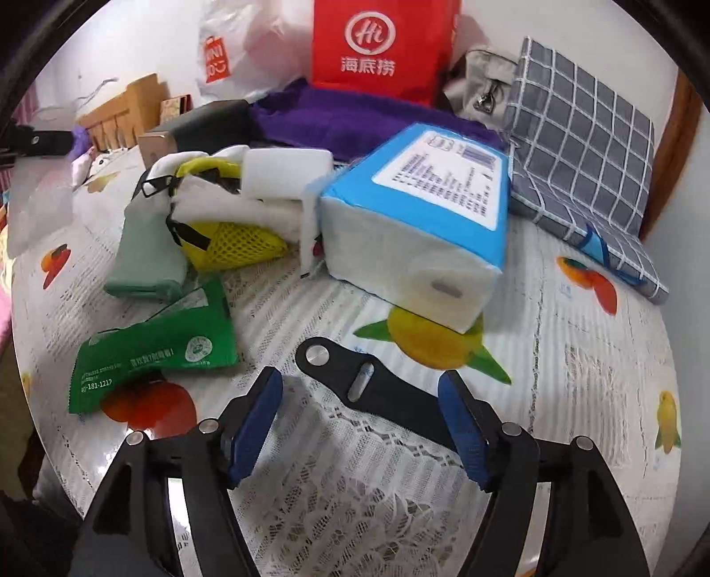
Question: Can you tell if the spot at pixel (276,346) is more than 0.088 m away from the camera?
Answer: Yes.

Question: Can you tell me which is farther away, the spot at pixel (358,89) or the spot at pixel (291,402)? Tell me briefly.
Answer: The spot at pixel (358,89) is farther.

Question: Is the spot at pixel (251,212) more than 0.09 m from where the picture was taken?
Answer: Yes.

